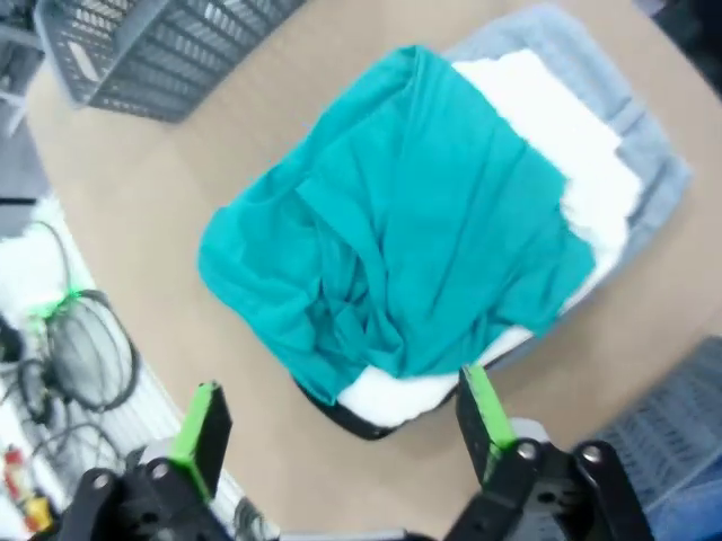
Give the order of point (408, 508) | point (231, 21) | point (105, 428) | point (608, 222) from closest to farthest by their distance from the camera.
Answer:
point (608, 222)
point (231, 21)
point (408, 508)
point (105, 428)

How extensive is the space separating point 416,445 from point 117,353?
20.41 inches

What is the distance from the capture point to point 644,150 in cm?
22.5

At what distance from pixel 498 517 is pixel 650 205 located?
0.872ft

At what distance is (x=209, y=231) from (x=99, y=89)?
14.5 cm

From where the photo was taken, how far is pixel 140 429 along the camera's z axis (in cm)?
60.4

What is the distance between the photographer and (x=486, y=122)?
22.5cm

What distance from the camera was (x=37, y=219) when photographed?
0.617 meters

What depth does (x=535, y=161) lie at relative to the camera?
0.751 feet

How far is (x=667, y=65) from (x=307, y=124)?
321mm

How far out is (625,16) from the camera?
24.8 cm

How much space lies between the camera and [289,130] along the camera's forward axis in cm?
33.3

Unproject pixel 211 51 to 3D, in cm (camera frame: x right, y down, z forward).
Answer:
(-12.8, -19.7, 30.0)

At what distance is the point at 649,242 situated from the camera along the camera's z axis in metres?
0.265

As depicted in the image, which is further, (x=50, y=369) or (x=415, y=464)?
(x=50, y=369)

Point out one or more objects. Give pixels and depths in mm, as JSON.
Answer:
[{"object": "pale denim shorts", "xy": [649, 158], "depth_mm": 225}, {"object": "white shirt", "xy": [542, 124], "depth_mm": 233}]

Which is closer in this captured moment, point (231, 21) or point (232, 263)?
point (232, 263)

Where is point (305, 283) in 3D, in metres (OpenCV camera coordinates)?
(-0.036, 0.002, 0.265)
